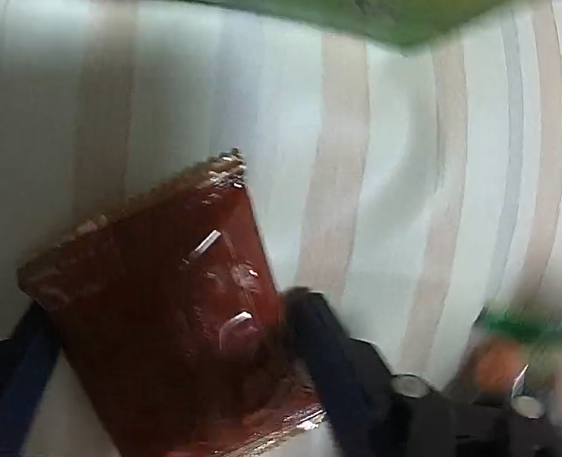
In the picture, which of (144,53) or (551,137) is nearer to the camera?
(144,53)

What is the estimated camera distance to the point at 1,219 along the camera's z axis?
0.249ft

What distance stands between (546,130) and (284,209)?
3.66 inches

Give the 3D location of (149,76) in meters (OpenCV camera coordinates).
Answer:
(-0.027, -0.032, 0.085)

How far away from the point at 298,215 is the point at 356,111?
0.029 meters

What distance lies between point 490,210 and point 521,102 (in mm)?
36

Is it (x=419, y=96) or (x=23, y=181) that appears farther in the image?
(x=419, y=96)

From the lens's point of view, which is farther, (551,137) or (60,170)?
(551,137)

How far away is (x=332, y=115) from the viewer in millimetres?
102

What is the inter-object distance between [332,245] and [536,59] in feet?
0.313

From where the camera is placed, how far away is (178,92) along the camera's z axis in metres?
0.088

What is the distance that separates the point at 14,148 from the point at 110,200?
0.024m

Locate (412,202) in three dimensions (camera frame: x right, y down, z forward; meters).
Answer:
(0.034, -0.006, 0.109)

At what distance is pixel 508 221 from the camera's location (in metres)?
0.120

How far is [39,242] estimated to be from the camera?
0.264 feet

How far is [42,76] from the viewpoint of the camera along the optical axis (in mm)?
76

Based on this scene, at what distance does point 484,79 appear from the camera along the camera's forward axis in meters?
0.114

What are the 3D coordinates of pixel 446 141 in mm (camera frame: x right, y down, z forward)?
(46, -22, 111)

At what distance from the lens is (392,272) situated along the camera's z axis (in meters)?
0.111

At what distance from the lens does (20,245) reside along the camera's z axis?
3.10 inches
